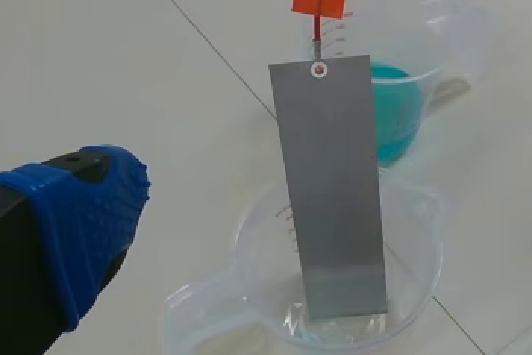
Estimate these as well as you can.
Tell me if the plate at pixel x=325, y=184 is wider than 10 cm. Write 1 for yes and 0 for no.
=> 0
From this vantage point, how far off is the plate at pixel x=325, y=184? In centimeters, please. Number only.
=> 29.4
